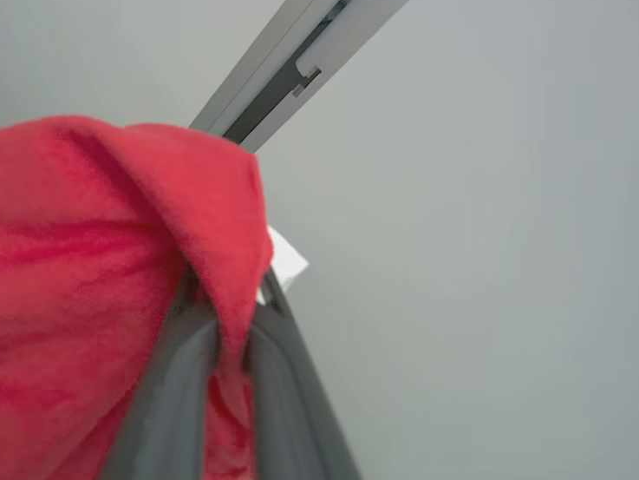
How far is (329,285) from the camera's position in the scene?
52.2 centimetres

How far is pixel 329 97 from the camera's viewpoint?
39.8cm

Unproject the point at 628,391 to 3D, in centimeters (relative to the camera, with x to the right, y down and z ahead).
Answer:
(33.3, 16.4, 52.7)

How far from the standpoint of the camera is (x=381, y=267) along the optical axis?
49.4 centimetres

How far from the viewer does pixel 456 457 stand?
0.648 m

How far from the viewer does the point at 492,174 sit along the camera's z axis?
1.361ft

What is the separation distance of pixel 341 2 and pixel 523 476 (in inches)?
25.54

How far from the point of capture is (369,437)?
0.664 metres

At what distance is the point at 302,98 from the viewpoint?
402mm

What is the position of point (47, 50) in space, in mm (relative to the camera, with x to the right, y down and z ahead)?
(-286, -203, 397)

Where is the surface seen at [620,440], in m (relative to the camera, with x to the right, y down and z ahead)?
(0.353, 0.237, 0.570)

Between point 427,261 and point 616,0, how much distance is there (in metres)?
0.262

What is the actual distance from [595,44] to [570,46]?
1.6cm

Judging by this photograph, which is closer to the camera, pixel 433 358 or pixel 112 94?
pixel 112 94

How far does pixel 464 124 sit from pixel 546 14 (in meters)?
0.096

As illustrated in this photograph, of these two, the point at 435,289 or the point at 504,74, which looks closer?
the point at 504,74

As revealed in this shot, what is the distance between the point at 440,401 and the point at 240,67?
48.1 centimetres

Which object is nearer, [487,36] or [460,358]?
[487,36]

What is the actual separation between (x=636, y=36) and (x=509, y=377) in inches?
14.59

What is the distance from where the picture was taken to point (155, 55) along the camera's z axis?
1.278 ft

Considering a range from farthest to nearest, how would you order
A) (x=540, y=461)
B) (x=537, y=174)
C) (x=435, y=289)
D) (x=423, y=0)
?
(x=540, y=461), (x=435, y=289), (x=537, y=174), (x=423, y=0)

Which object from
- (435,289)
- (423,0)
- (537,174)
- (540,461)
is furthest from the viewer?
(540,461)

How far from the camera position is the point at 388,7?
350mm
